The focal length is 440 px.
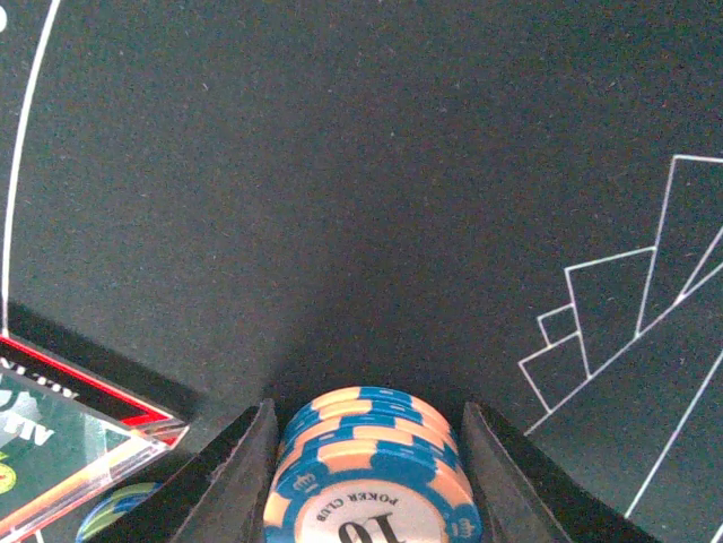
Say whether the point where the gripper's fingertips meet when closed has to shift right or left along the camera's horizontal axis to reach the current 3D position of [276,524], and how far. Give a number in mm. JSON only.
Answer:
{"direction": "left", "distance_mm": 18}

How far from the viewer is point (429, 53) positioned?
0.080 meters

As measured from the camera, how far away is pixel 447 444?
0.284ft

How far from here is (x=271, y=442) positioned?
9.1cm

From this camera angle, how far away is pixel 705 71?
0.259 feet

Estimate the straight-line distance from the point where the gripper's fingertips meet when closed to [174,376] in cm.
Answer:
4.4

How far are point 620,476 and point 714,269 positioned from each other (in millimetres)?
48

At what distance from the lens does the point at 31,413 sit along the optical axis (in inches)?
3.69

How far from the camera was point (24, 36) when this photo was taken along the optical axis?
3.25 inches

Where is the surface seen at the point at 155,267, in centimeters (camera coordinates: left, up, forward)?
(4.2, 0.1, 9.1)

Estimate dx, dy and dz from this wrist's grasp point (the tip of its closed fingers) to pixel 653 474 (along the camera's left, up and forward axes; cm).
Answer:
(-6.2, -1.1, 0.0)

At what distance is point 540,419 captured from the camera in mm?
94

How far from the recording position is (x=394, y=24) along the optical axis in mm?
79

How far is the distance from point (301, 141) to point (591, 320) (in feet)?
0.223

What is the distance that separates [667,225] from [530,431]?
5.0 cm

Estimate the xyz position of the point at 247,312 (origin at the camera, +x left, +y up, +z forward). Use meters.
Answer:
(0.023, -0.008, 0.092)

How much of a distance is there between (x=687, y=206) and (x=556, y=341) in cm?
3.6

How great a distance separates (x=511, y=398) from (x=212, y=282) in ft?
0.220

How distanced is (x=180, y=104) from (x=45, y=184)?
33 mm

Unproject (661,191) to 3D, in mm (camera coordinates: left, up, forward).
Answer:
(-58, 15, 84)

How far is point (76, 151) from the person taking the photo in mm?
87
